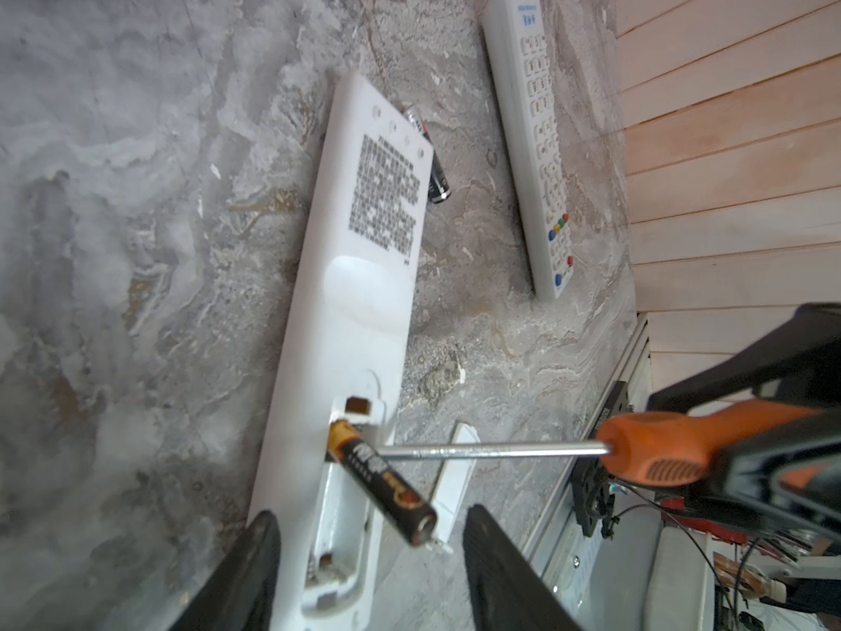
Shift the hand to face the orange-handled screwdriver: how much over and up or down? Give it in mm.
=> 93 mm right and 3 mm up
What lateral offset do the fingertips have to make up to be aligned with the white remote control seen at <523, 20>? Give it in mm.
=> 92 mm right
Give me the depth of the battery seen at <397, 498>. Give it in mm.
=> 87 mm
Find the left/right offset of the battery seen at <397, 498> relative to the tips of the gripper. Give it in mm.
=> 7 mm right
Forward distance along the approach axis, fingertips to the orange-handled screwdriver? Give it in mm.
=> 23 mm
Along the tool's pointing axis, how far past the tip is the white remote control seen at <523, 20>? Give it in mm.
=> 193 mm
